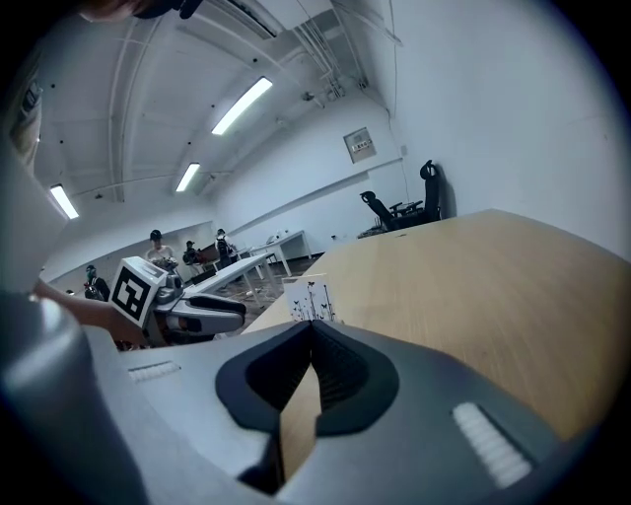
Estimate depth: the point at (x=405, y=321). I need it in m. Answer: 0.214 m
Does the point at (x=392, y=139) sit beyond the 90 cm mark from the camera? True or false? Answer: true
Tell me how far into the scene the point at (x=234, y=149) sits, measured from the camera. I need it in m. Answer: 2.781 m
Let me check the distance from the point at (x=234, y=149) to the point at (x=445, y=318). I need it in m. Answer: 4.047 m
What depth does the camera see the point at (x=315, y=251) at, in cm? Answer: 348.4 cm
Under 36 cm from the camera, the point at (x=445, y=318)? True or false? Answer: true
